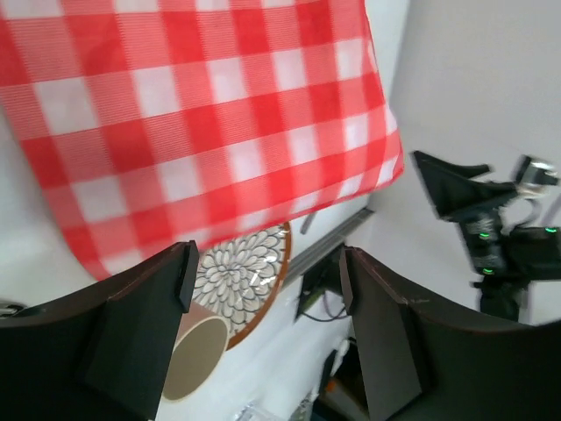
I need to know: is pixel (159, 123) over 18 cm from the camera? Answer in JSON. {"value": true}
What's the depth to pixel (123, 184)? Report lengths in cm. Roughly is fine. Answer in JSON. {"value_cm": 25}
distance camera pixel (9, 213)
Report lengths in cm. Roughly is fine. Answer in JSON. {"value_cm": 23}
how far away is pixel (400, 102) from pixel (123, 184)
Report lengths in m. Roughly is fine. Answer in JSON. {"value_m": 0.75}
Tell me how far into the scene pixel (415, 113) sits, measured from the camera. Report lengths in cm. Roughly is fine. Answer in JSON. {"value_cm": 82}
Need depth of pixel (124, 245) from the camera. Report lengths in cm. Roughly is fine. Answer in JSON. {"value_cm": 27}
